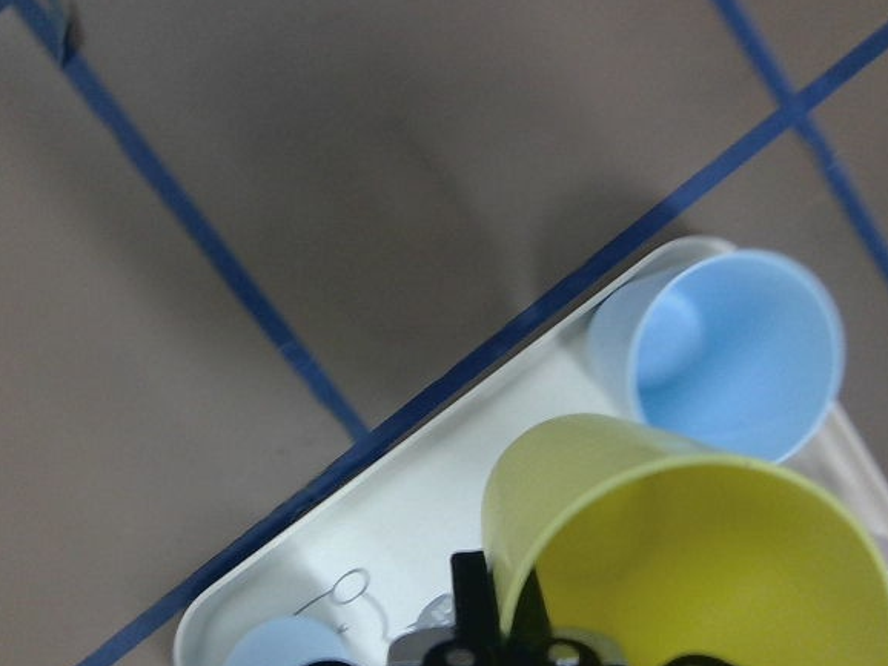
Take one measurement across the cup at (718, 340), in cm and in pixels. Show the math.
Physical size ≈ 9.8 cm
Edges: (603, 303), (839, 380)
Size in pixels = sqrt((839 - 603)^2 + (380 - 303)^2) = 248 px
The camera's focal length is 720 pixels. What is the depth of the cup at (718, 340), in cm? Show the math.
Distance from the camera = focal length * physical size / size in pixels = 720 * 9.8 / 248 = 28.5 cm
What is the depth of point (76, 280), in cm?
31.2
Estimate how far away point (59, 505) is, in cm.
32.3
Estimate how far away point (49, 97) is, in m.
0.301
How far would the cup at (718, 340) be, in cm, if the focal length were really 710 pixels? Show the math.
Distance from the camera = focal length * physical size / size in pixels = 710 * 9.8 / 248 = 28.1 cm
